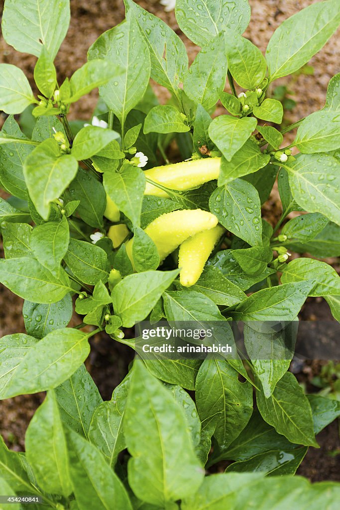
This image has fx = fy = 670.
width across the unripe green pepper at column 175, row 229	3.0 centimetres
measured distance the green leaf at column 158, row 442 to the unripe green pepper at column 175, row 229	22.3 centimetres
